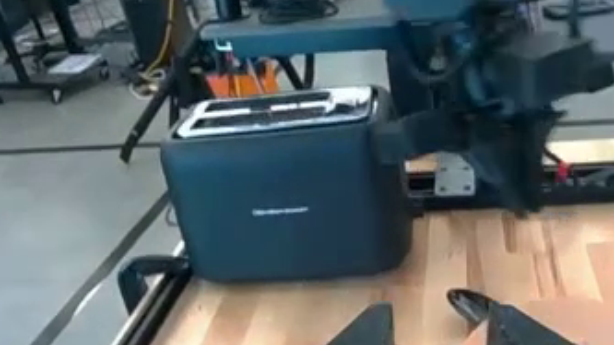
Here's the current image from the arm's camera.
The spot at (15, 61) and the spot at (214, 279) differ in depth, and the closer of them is the spot at (214, 279).
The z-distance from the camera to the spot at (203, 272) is 66 cm.
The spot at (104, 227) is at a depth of 263 cm.
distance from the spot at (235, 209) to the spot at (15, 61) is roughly 420 cm
